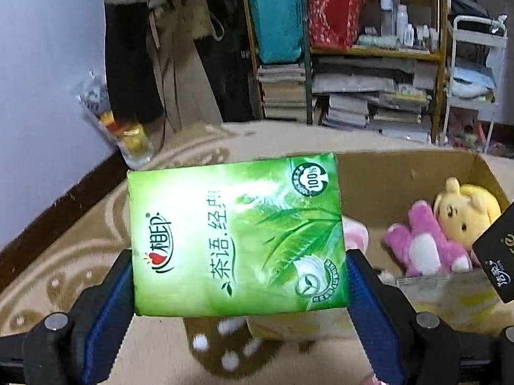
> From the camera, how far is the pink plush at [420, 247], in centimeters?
28.1 cm
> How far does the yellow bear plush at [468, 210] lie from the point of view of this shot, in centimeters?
24.9 cm
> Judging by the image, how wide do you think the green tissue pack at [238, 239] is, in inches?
2.7 in
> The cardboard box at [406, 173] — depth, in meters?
0.311 m
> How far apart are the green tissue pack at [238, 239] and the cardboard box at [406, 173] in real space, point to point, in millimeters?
273 mm
